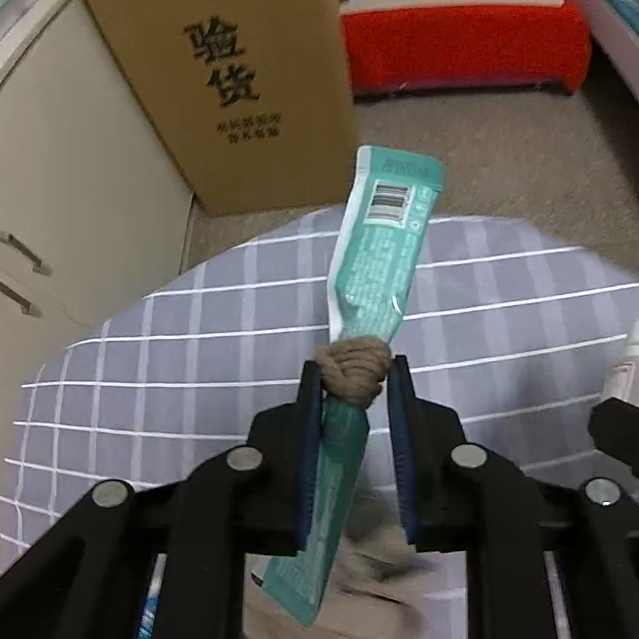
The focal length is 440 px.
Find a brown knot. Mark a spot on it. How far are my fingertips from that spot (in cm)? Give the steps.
Where the fingertips would meet: at (350, 376), depth ≈ 13.1 cm
Brown knot: at (353, 372), depth ≈ 11.5 cm
Forward = object depth − fingertip depth = 11.5 − 13.1 = -1.6 cm
Right of the fingertips ≈ 0.1 cm
Down from the fingertips ≈ -0.5 cm
Total distance = √(forward² + right² + down²) = √((-1.6)² + 0.1² + (-0.5)²) = 1.7 cm
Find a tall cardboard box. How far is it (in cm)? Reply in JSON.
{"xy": [233, 68], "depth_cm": 79.1}
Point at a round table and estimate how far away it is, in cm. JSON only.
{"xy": [174, 355], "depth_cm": 26.9}
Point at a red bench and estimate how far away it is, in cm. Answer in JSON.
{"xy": [461, 48], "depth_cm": 113.5}
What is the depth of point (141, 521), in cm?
6.2
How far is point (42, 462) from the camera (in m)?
0.24
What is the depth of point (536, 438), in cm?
21.8
